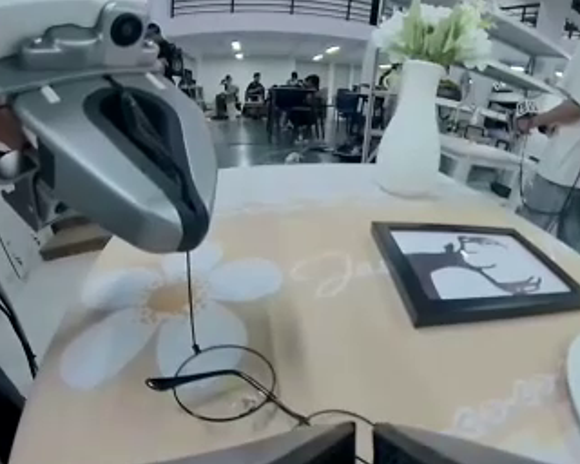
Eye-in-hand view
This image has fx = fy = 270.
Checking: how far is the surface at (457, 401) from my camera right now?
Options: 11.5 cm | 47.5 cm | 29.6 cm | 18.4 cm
11.5 cm
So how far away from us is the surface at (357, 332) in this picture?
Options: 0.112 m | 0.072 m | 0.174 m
0.174 m
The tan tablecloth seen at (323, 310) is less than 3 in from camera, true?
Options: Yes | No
No
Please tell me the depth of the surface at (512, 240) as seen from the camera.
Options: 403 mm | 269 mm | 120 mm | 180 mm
269 mm
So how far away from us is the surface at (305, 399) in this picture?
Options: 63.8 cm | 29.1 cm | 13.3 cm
13.3 cm
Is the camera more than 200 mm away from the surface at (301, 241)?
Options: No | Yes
Yes
